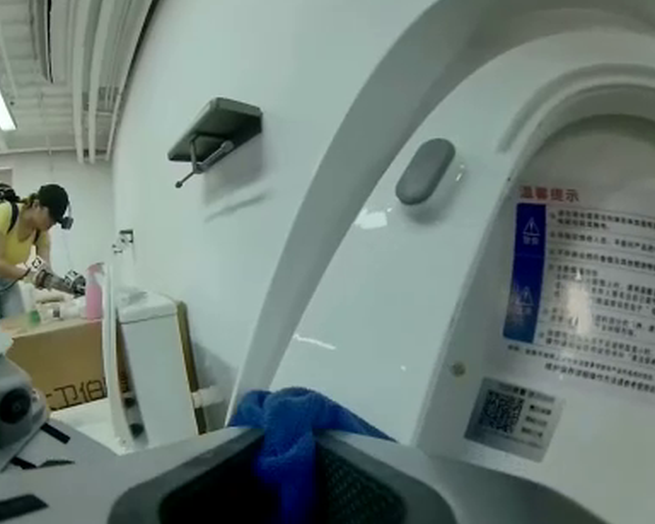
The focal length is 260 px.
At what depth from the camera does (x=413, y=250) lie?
0.119 m

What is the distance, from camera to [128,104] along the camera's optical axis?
1807 mm

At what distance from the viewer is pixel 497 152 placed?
0.367 ft

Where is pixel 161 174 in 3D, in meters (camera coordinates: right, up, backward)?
(-0.715, 0.409, -0.995)

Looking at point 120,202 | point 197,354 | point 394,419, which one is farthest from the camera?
point 120,202

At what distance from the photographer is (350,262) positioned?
136 millimetres

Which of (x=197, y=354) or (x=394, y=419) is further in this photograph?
(x=197, y=354)

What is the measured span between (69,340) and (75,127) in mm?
3239

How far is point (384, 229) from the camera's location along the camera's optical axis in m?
0.131

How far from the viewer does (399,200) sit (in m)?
0.121

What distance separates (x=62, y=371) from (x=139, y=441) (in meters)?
0.426

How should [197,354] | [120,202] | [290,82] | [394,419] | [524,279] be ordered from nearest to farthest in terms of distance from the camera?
[394,419], [524,279], [290,82], [197,354], [120,202]

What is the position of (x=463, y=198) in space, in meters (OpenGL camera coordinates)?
(0.062, 0.030, -0.114)

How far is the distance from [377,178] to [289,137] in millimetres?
305

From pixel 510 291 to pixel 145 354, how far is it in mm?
587

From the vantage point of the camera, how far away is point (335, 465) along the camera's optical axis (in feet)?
0.237

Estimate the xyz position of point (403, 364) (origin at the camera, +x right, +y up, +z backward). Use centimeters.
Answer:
(3.3, -4.2, -10.2)

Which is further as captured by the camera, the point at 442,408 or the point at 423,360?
the point at 442,408

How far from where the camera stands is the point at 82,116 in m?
2.028

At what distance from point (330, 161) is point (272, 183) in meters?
0.325

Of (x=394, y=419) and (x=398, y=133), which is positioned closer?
(x=394, y=419)

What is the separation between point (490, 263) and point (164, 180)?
1168 millimetres

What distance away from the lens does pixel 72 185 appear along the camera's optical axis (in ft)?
9.244
